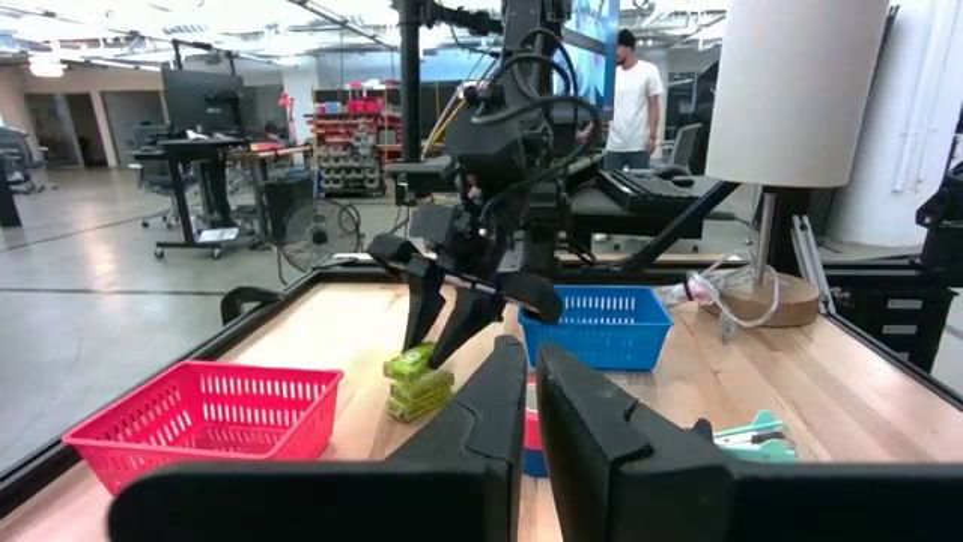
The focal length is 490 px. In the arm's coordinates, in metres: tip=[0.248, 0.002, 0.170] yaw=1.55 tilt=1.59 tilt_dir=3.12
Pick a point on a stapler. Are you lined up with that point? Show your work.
Stapler: pixel (763, 428)
Spot straight below the gripper: below the image
Error right in the image ≈ 0.201 m
Error up in the image ≈ 0.227 m
Image right, in the arm's axes = (cos(yaw), sin(yaw)) = (cos(1.55), sin(1.55)) = (0.021, 1.000)
Image up, in the arm's axes = (-sin(yaw), cos(yaw)) = (-1.000, 0.021)
Move = error right × image right + error up × image up = 0.201 × (0.021, 1.000) + 0.227 × (-1.000, 0.021) = (-0.223, 0.206) m
Target = tip + move = (0.248, 0.002) + (-0.223, 0.206) = (0.025, 0.208) m
Distance to move = √((-0.223)² + 0.206²) = 0.304 m
Lined up (within 0.02 m)? 0.304 ≥ 0.02, so no
